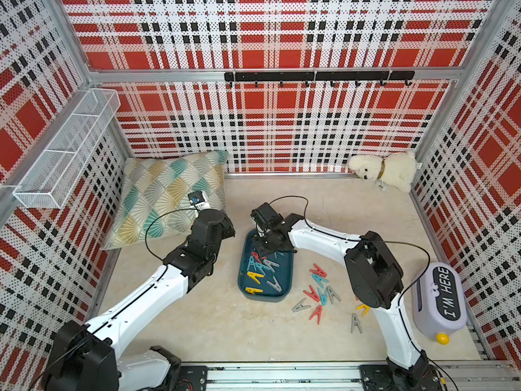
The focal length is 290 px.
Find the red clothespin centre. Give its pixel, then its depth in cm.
(318, 270), 95.3 cm
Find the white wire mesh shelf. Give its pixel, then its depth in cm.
(49, 181), 70.4 cm
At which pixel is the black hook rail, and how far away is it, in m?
(305, 77), 0.910 m
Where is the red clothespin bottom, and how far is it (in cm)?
(319, 311), 86.5 cm
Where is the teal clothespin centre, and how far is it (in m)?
(319, 280), 0.930 m
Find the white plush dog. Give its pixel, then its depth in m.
(398, 171), 1.159 m
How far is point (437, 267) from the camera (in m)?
0.847
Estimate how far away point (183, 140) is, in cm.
116.0
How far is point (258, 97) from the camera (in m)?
1.008
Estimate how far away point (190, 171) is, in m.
1.029
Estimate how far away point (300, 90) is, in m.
0.990
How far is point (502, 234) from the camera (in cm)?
80.0
